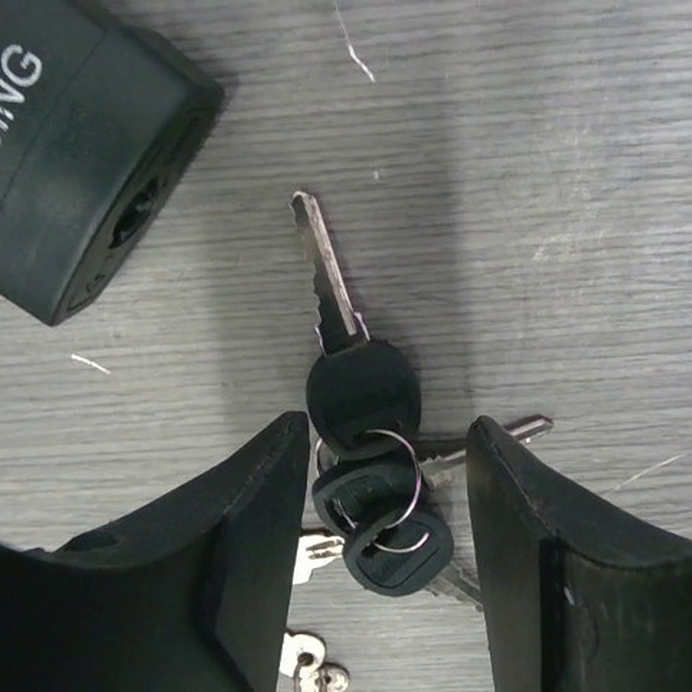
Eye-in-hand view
<question>Shifting my gaze from the black-headed metal key at pixel <364, 385> to the black rectangular padlock marked KAIJING at pixel <23, 108> in this shot, do my eyes move right or left?
Options: right | left</question>
<answer>left</answer>
<question>If you subtract the horizontal image position of the black rectangular padlock marked KAIJING at pixel <23, 108> from that of the slim silver key at pixel <342, 330>, measured from the left edge, is the result positive?
Options: no | yes</question>
<answer>yes</answer>
